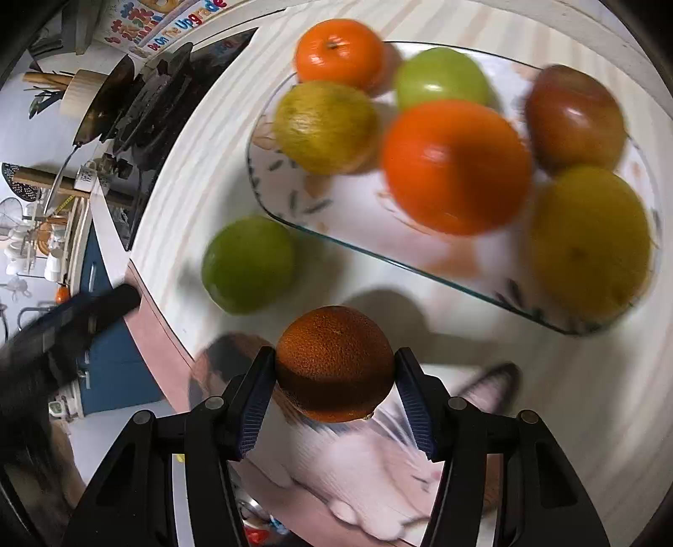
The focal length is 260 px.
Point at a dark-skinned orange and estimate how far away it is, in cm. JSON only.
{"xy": [337, 364], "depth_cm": 9.3}
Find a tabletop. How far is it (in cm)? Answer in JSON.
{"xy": [189, 177], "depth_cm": 23.7}
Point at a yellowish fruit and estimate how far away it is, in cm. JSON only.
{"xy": [326, 126], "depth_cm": 10.2}
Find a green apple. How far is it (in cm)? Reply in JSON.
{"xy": [442, 78], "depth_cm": 8.2}
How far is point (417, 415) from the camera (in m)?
0.077
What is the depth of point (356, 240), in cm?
12.4
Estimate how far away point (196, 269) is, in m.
0.214
